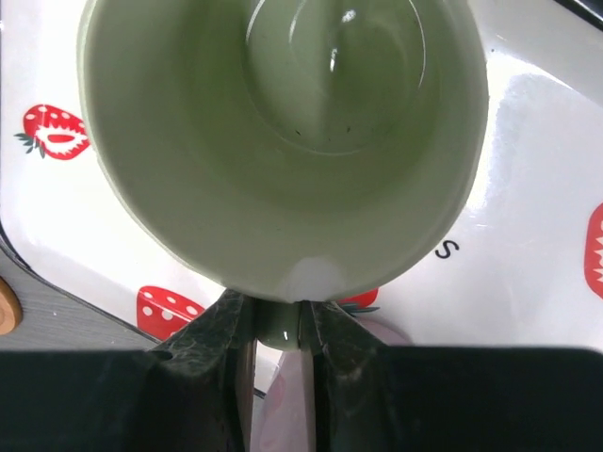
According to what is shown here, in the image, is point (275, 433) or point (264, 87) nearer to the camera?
point (264, 87)

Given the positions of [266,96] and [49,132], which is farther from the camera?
[49,132]

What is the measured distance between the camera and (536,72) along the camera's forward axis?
14.7cm

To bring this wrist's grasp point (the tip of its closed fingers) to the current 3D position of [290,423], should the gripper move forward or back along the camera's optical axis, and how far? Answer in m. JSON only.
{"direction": "forward", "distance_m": 0.032}

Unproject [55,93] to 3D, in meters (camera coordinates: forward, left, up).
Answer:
(0.193, 0.120, 0.065)

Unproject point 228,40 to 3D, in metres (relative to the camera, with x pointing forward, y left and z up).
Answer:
(0.141, 0.026, 0.065)

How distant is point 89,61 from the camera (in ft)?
0.30

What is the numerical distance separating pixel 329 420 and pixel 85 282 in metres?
0.24

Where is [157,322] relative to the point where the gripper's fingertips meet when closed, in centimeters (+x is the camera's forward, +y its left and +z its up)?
(12.0, 8.8, -4.5)

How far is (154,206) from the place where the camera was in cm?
10.7

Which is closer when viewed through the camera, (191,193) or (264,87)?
(191,193)

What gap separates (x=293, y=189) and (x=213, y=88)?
44 mm

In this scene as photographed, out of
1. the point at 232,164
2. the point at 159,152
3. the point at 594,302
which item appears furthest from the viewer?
the point at 594,302

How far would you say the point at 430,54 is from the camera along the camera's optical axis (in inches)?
5.30

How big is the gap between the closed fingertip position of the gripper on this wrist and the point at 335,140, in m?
0.06

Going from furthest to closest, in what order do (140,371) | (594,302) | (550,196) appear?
(594,302) → (550,196) → (140,371)

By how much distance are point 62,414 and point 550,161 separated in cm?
18.0

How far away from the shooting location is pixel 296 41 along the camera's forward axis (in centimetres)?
14.7

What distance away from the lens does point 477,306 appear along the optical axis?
0.21m

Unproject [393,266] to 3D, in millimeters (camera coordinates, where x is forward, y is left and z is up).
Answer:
(107, -24, -11)

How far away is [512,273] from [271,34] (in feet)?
0.49

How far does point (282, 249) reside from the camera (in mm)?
120

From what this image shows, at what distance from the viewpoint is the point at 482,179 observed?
0.568 ft

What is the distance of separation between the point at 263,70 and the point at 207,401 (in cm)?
12.2

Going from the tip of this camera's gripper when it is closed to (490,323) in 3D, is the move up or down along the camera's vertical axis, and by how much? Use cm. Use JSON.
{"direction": "down", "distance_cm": 3.1}

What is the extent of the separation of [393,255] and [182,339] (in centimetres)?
5.7

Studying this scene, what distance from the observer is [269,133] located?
0.16 meters
